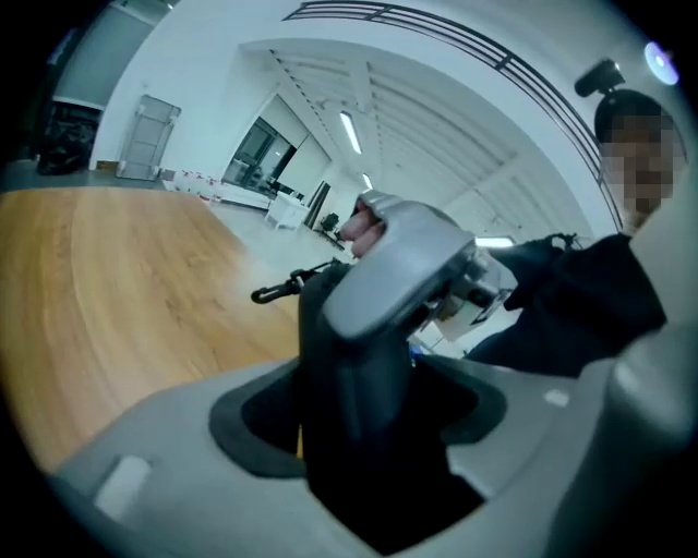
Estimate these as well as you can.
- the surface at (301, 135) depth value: 3.1 m
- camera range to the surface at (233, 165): 2.5 m
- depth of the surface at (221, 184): 2.3 m
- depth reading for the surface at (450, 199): 2.5 m
